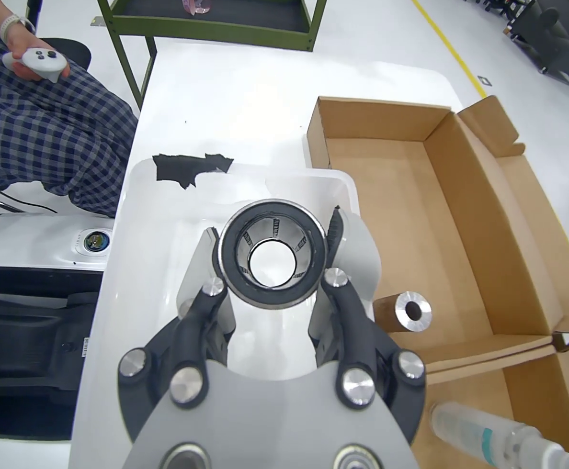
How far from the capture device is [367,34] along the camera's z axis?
1675mm

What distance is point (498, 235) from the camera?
0.265 metres

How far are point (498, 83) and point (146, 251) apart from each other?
9.215 ft

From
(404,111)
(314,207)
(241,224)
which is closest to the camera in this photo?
(241,224)

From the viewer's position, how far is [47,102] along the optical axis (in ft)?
1.285

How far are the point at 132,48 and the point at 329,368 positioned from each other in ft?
5.837

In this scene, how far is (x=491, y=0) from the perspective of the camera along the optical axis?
257.2cm

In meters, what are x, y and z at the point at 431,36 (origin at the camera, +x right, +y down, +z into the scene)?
(1.321, -1.779, 1.861)

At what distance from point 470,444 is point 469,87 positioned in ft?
7.637

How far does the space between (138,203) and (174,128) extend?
18.1 centimetres

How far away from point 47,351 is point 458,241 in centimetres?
79.0

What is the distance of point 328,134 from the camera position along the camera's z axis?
33.9 centimetres

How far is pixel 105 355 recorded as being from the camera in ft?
0.517

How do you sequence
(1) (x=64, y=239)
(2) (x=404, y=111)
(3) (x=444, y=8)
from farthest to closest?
(3) (x=444, y=8)
(1) (x=64, y=239)
(2) (x=404, y=111)

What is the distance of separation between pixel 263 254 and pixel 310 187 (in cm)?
9.9

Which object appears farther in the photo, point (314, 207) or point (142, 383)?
point (314, 207)

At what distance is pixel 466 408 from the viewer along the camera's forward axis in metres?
0.203

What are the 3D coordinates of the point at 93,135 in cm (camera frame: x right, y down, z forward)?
(-38.4, -19.9, 43.0)

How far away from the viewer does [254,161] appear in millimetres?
320

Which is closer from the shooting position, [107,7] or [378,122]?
[378,122]

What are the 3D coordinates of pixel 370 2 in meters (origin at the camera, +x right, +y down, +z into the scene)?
(0.808, -2.175, 1.931)

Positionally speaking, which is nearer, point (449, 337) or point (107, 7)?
point (449, 337)

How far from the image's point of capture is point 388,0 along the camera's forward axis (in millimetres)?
2017
